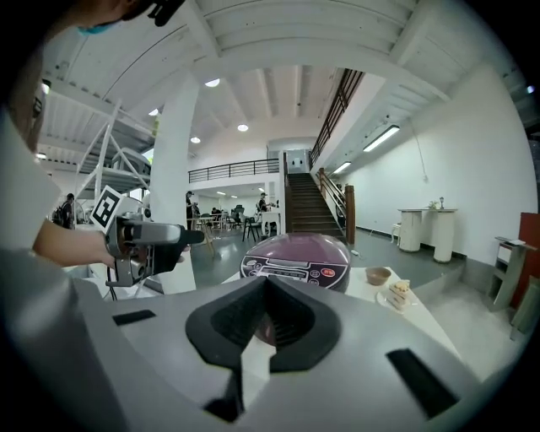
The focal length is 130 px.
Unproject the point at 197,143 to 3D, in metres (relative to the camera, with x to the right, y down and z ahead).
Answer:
(-4.679, -4.553, 6.856)

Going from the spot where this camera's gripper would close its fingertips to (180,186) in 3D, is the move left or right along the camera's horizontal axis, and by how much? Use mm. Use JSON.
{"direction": "left", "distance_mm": 818}

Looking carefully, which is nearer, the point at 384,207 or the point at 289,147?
the point at 384,207

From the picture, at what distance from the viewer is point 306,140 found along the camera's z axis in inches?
263.44

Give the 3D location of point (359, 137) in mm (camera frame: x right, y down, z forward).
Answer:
(2241, -1932, 2552)

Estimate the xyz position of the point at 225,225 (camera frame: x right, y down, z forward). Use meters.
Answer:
(-1.979, 0.508, 5.456)

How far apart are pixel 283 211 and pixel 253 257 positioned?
2.464 meters

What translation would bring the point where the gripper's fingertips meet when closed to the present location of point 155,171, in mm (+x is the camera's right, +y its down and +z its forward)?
(-961, -413, 723)

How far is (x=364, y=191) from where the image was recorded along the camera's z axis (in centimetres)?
360.6

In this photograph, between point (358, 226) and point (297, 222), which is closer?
point (297, 222)

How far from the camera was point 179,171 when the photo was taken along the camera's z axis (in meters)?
0.993

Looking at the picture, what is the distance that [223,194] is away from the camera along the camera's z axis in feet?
23.942

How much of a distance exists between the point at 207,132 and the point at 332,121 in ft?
23.902

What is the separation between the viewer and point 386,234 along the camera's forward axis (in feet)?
8.769

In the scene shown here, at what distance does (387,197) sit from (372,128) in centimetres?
174.3

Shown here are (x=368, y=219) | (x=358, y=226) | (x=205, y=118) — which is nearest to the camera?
(x=368, y=219)

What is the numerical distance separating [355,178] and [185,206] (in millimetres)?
5076

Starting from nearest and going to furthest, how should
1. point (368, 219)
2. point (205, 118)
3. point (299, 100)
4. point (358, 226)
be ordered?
point (368, 219) → point (358, 226) → point (299, 100) → point (205, 118)

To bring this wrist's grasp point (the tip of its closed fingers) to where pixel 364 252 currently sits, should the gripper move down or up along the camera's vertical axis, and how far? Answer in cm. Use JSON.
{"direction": "down", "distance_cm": 64.3}

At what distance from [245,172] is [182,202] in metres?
6.327

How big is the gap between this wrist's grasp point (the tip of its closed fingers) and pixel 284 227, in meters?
2.616

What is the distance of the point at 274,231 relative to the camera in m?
4.025

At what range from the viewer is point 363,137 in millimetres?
2465

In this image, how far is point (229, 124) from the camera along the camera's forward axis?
6528mm

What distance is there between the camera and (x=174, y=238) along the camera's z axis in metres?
0.150

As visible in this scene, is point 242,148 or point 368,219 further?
point 242,148

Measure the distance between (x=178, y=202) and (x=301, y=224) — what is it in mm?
2848
